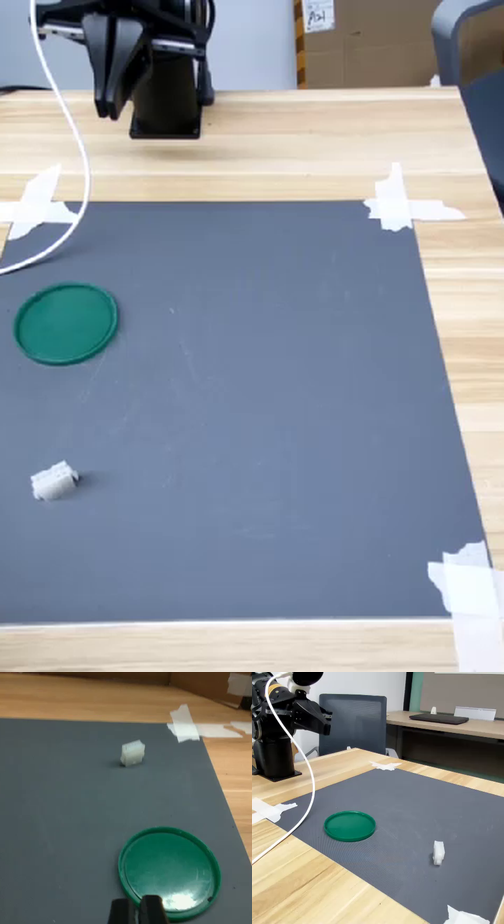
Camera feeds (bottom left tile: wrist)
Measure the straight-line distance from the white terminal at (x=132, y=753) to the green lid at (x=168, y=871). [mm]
approx 148 mm

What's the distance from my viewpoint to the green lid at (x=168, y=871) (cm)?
Around 27.5 cm.

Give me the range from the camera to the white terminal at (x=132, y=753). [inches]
Roughly 14.4 in.

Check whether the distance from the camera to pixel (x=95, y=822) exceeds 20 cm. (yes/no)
Yes.

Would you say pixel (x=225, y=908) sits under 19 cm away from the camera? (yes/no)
No.

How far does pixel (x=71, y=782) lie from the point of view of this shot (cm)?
35.0 cm, roughly.

